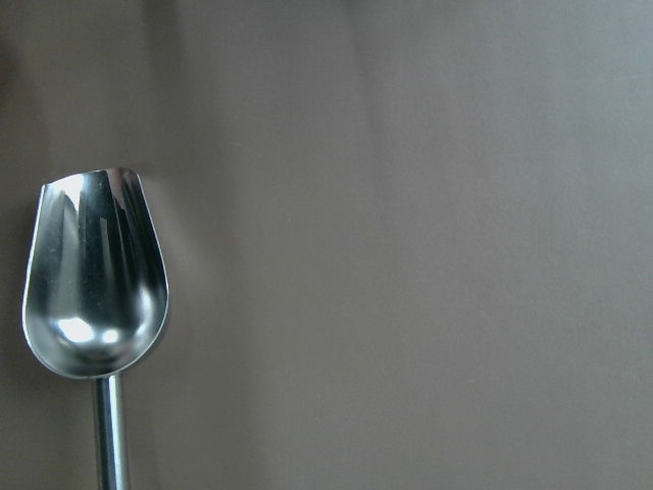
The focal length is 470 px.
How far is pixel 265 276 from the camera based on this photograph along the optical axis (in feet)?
1.159

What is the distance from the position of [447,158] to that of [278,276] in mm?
155

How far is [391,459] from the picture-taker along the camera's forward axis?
0.352 meters

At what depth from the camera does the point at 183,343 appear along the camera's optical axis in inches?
13.85

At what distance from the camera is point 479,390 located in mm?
353

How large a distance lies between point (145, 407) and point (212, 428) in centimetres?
5.2

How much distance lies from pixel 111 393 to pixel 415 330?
214 millimetres

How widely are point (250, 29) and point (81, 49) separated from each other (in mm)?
128

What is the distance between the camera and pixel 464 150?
35.6cm

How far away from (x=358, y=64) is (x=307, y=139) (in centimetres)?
6.8

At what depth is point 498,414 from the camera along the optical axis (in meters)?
0.353

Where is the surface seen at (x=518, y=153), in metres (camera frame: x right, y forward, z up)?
(0.144, 0.357, 0.068)

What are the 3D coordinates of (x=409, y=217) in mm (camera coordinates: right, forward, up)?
(62, 355, 19)

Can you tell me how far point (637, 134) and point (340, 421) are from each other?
31.2 cm

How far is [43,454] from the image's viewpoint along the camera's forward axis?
0.348 metres

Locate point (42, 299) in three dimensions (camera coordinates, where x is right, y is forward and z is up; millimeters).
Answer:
(-193, 318, -38)

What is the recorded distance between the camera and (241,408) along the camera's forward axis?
351 mm

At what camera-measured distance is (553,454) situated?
13.90 inches
